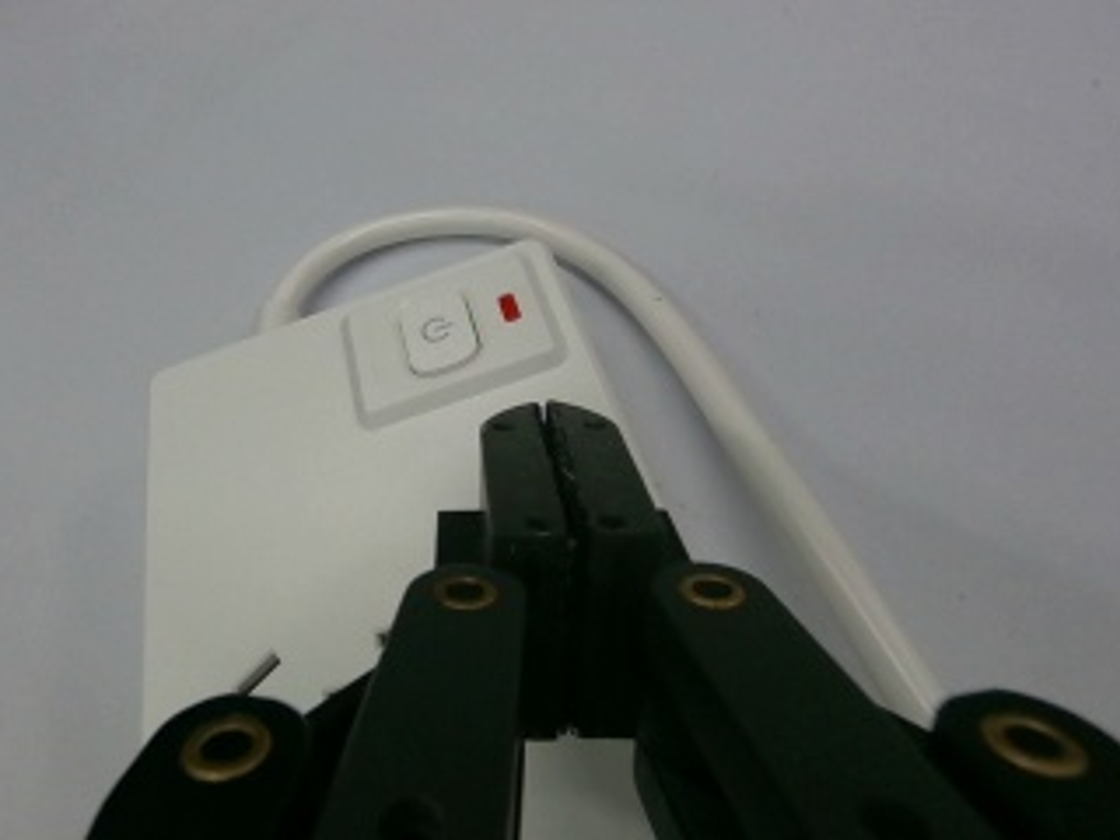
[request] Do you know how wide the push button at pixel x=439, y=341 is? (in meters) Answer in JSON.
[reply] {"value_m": 0.012}
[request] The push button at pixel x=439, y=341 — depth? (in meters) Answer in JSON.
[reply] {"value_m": 0.136}
